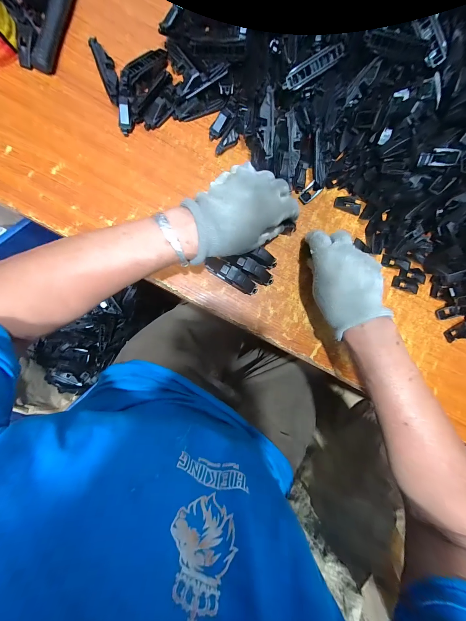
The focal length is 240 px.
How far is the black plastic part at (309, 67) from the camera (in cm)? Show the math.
Opposite edges: (282, 87), (344, 47)
Real size ≈ 9.3 cm
Apparent size = √((344 - 282)² + (87 - 47)²) = 74 px
Distance = focal length × real size / apparent size = 240 × 9.3 / 74 = 30.2 cm
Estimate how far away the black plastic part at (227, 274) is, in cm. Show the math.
Opposite edges: (206, 260), (256, 292)
Real size ≈ 7.9 cm
Apparent size = √((256 - 206)² + (292 - 260)²) = 59 px
Distance = focal length × real size / apparent size = 240 × 7.9 / 59 = 32.1 cm
